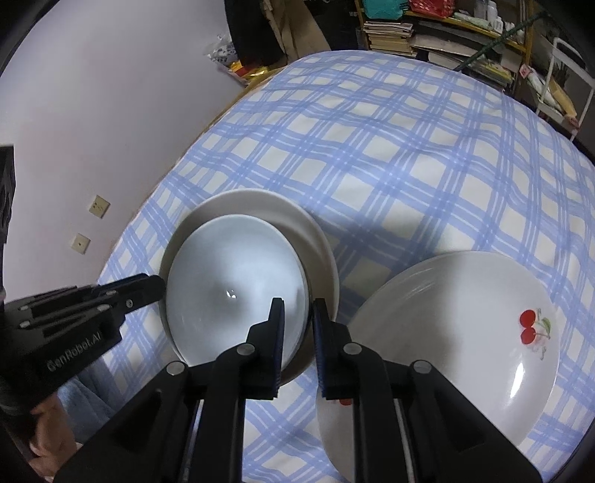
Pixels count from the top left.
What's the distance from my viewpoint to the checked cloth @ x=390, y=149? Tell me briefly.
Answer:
Maybe 19.5 cm.
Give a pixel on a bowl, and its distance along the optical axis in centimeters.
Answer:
x=234, y=286, 15.2 cm
